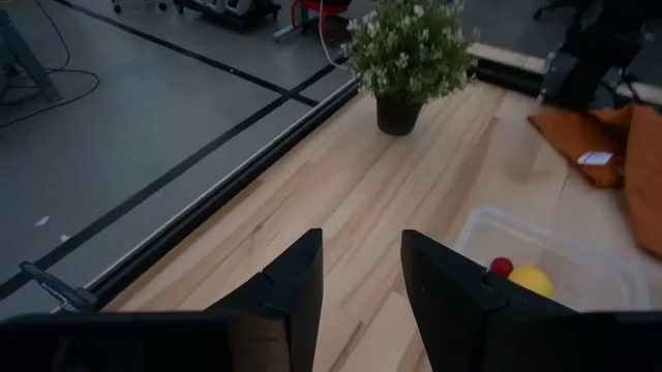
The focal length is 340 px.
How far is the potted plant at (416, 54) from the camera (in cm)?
44.2
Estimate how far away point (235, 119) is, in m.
2.123
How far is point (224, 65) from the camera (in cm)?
261.3
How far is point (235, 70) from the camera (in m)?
2.551
